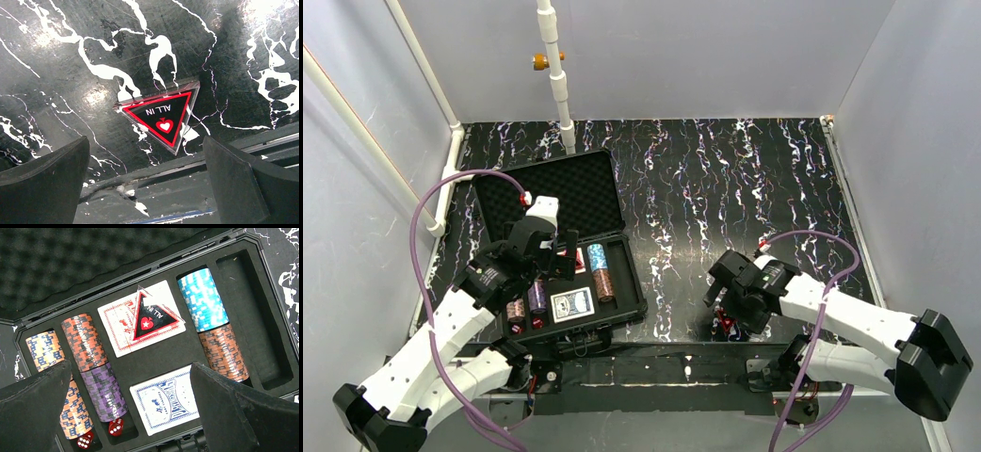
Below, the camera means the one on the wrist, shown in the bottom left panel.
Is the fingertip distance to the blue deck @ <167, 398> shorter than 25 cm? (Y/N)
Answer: Y.
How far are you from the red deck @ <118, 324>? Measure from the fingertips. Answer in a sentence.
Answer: The Euclidean distance from the gripper fingertips to the red deck @ <118, 324> is 10.5 cm.
